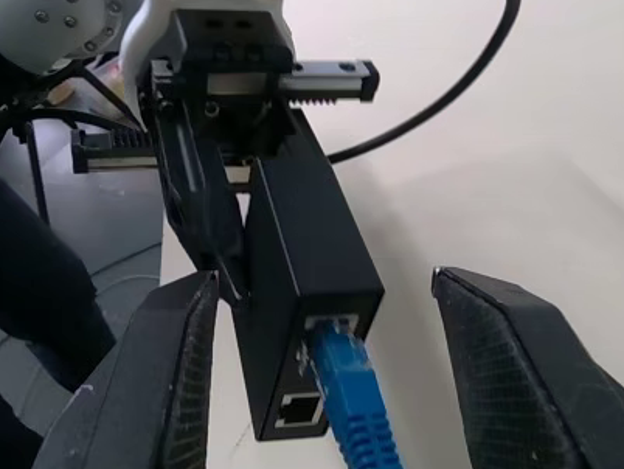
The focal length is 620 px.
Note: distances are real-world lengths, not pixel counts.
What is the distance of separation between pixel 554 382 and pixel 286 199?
0.271 feet

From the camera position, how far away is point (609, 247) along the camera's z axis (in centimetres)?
26.5

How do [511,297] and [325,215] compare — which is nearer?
[511,297]

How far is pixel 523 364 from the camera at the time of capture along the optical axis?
0.071 m

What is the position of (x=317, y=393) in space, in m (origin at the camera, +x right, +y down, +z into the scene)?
(0.001, 0.037, 0.141)

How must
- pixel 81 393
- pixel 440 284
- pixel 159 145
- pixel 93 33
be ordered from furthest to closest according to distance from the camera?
pixel 93 33 > pixel 159 145 > pixel 440 284 > pixel 81 393

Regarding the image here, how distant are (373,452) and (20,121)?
25.4 centimetres

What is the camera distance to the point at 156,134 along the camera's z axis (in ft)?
0.582

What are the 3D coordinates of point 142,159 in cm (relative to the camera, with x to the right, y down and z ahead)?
(-6.0, -2.6, 21.1)

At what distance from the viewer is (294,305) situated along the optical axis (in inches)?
4.85

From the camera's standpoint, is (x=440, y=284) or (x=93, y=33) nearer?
(x=440, y=284)

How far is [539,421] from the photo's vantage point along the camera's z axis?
6.7 cm

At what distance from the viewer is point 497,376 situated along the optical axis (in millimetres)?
77

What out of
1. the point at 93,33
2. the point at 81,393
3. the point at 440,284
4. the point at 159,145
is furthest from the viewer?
the point at 93,33

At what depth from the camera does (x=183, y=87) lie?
0.558 feet

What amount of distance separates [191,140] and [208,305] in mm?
85

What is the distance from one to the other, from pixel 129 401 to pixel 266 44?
0.139m

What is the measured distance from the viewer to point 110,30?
25.3cm

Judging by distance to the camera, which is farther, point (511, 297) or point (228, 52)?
point (228, 52)

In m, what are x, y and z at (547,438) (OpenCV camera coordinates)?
(0.024, 0.021, 0.065)

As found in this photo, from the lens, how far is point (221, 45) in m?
0.174

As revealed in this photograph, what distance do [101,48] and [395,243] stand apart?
0.161m

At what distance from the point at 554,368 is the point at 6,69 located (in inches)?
10.24
